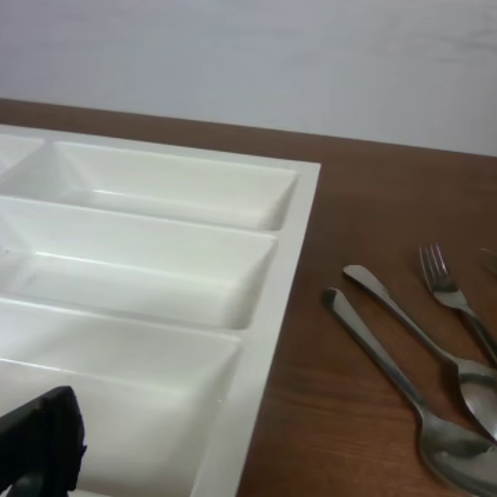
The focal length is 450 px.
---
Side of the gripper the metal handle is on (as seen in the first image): right
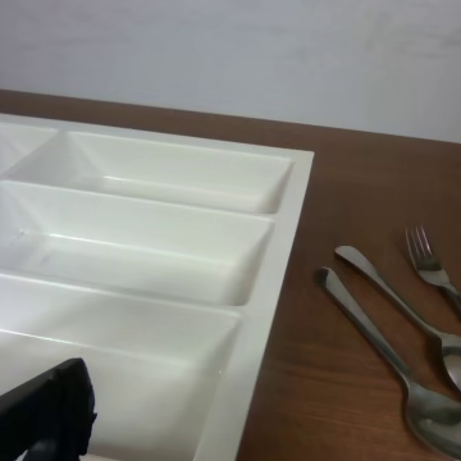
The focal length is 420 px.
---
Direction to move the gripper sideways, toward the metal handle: right.
